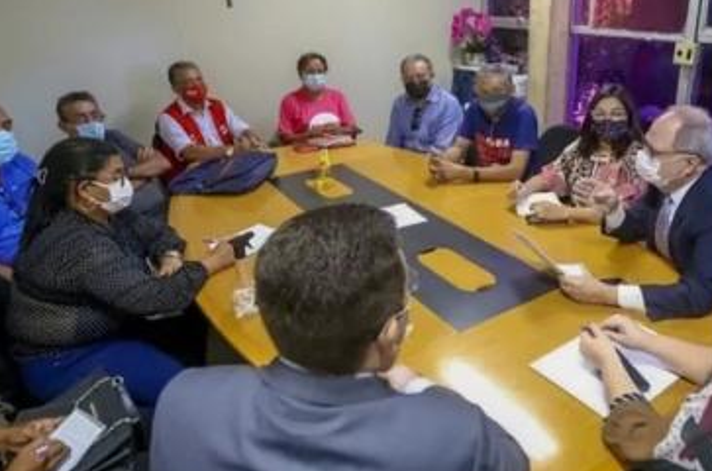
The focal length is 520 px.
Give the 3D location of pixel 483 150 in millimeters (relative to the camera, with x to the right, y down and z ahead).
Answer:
(669, -444, 2576)

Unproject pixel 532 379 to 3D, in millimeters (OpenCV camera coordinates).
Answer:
(394, 317, 1117)

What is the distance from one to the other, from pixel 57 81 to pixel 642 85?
374 centimetres

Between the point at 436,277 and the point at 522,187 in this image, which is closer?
the point at 436,277

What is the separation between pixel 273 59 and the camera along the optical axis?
3.80 metres

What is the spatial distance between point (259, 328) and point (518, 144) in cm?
163

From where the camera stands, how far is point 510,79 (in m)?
2.45

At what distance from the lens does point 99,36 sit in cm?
331

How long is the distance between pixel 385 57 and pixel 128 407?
3394 millimetres

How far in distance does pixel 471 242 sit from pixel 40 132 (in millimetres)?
2796

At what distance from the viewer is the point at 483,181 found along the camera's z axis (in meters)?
2.32

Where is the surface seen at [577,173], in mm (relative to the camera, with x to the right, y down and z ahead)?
(958, -265, 2079)

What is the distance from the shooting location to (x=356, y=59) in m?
4.05

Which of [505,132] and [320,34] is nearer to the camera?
[505,132]

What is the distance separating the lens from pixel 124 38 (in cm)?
335

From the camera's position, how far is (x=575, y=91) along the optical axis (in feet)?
12.4

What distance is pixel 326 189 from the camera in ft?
7.79

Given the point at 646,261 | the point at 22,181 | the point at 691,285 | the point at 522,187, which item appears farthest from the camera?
the point at 22,181

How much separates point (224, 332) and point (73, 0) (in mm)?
2681

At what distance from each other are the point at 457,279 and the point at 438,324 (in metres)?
0.24

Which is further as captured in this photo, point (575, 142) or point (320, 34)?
point (320, 34)

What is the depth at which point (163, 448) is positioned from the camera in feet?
2.78

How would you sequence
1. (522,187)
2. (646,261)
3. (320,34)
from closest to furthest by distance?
(646,261), (522,187), (320,34)
